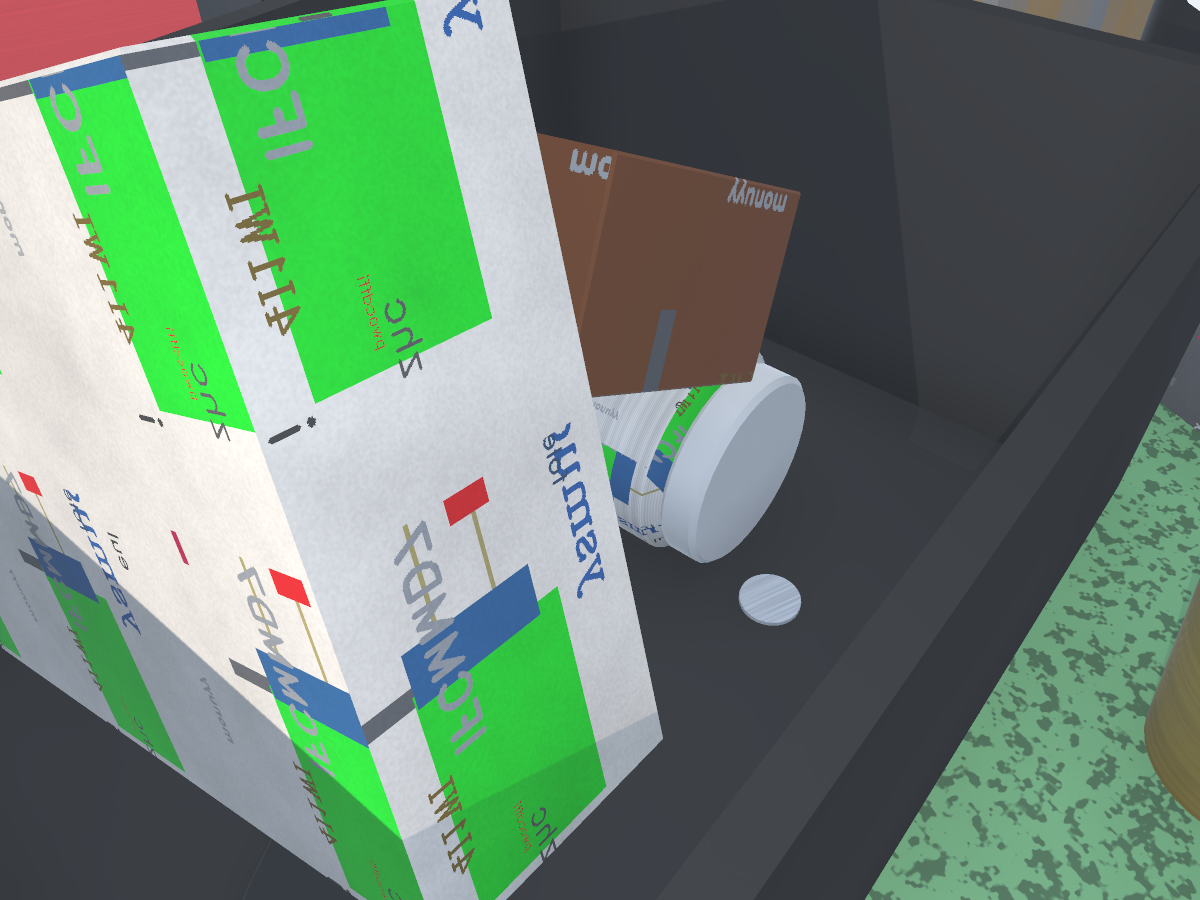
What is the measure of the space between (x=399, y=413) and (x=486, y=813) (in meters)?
0.075

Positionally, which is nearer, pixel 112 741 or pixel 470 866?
pixel 470 866

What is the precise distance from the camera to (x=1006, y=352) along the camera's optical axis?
0.406 meters

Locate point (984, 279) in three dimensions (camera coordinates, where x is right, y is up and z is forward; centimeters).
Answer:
(15.0, 6.7, 39.5)

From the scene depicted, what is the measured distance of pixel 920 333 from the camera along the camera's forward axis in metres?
0.427

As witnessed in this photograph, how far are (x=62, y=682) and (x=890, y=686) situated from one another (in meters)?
0.230

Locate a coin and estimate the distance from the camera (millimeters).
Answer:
(769, 599), 368 millimeters

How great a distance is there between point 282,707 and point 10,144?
0.097 m

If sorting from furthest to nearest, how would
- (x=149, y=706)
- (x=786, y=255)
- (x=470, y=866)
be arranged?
(x=786, y=255) > (x=149, y=706) > (x=470, y=866)

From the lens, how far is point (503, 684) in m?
0.177

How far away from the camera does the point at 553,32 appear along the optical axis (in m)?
0.460

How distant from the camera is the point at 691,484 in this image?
33.3 centimetres

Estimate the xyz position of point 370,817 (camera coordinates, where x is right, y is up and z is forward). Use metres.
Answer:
(-0.038, -0.061, 0.168)

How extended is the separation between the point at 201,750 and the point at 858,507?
0.883ft

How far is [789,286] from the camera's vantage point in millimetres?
459

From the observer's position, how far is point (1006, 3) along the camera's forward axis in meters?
1.636

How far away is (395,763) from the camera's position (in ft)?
0.526

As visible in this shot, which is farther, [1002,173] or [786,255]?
[786,255]
